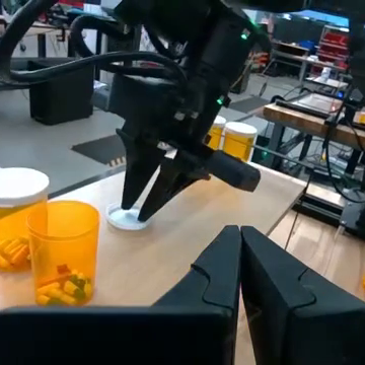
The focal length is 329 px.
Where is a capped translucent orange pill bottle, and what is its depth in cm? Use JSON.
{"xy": [11, 217], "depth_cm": 21.8}
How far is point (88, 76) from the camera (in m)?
3.32
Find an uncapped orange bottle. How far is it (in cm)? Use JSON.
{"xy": [63, 255], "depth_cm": 20.4}
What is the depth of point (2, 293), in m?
0.23
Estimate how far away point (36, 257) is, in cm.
20.6
